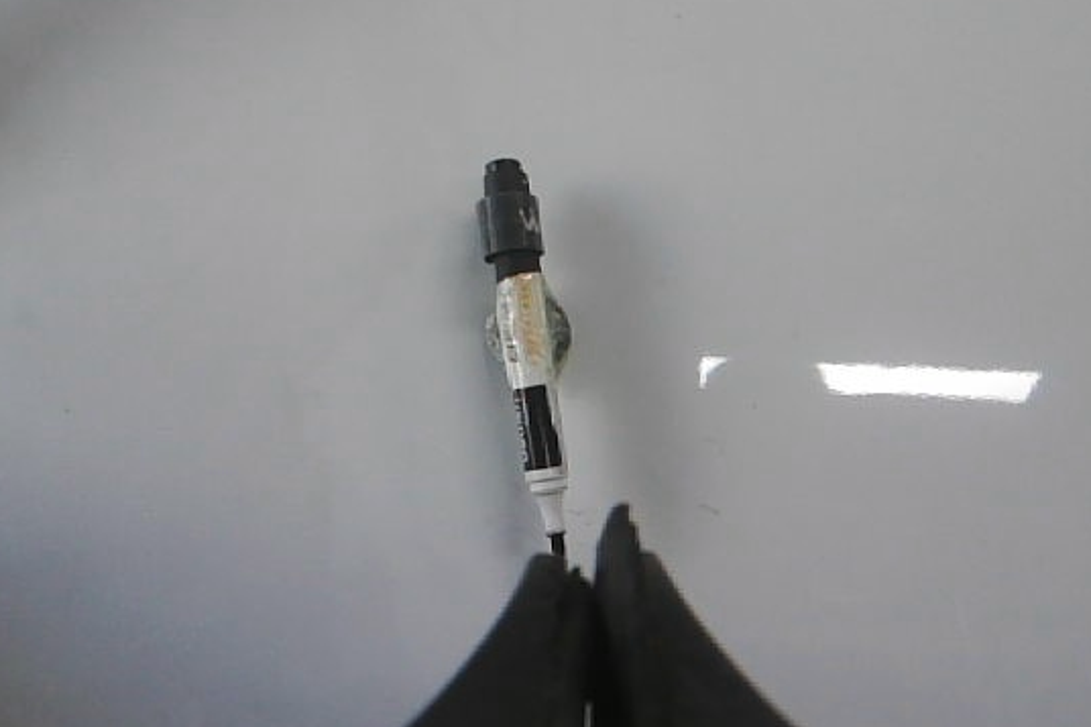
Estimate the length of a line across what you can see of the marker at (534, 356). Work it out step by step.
True size ≈ 1.8 cm
Edge pixels: (504, 361), (554, 354)
Size in the image = √((554 − 504)² + (361 − 354)²) = 50 px
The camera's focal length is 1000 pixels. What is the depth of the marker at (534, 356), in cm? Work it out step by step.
Distance from the camera = focal length × true size ÷ size in the image = 1000 × 1.8 ÷ 50 = 36.0 cm
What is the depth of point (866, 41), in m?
0.370
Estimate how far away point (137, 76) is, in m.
0.377
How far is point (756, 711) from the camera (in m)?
0.086
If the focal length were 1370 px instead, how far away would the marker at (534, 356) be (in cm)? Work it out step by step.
Distance from the camera = focal length × true size ÷ size in the image = 1370 × 1.8 ÷ 50 = 49.3 cm
